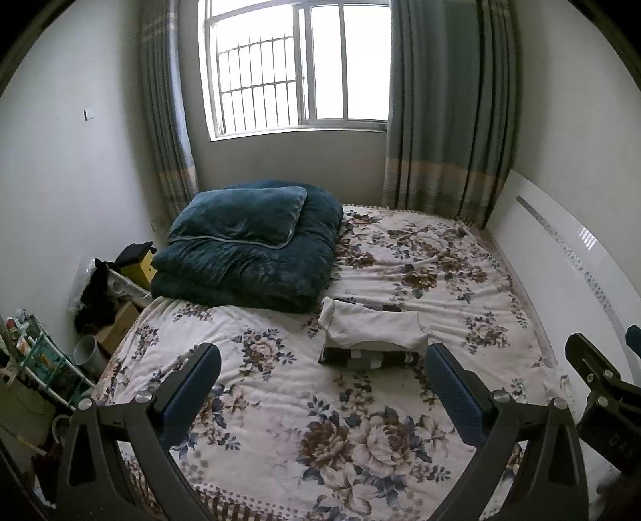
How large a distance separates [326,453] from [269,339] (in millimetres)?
434

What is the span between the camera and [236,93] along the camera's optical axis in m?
1.581

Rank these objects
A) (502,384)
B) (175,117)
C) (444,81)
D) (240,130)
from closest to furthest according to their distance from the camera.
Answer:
(502,384)
(444,81)
(175,117)
(240,130)

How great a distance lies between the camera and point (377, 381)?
0.695m

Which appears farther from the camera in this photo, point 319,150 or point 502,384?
point 319,150

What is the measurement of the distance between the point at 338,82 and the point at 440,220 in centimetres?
119.5

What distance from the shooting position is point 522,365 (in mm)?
636

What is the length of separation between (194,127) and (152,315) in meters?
1.618

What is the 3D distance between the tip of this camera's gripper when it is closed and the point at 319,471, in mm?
595

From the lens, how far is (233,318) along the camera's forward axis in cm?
90.2

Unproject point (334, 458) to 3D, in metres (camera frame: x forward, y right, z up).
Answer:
(0.511, 0.035, -0.491)

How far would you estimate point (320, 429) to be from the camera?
0.579 metres

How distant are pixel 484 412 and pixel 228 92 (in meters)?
2.344

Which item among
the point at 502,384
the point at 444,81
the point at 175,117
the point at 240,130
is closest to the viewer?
the point at 502,384

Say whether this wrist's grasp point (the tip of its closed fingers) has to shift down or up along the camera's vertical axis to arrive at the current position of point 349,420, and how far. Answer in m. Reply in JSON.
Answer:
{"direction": "down", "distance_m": 0.382}

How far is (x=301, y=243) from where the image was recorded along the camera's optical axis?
3.312ft

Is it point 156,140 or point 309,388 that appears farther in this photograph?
point 156,140

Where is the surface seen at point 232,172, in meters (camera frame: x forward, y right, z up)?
(1.851, -0.738, 0.824)

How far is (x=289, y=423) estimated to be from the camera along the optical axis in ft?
1.944

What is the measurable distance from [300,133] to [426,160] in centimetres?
89.5

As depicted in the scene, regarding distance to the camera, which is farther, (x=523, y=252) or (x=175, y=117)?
(x=175, y=117)

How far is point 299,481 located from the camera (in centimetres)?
45.9

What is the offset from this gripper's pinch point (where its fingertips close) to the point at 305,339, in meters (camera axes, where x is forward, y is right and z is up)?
(0.694, -0.052, -0.197)

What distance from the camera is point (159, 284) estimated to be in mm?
1000

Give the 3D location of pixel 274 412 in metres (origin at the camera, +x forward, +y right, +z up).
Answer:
(0.619, -0.134, -0.404)

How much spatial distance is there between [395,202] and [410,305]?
0.958 metres

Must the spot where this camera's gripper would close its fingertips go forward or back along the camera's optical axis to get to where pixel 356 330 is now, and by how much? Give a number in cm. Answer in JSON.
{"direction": "forward", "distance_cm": 57.5}
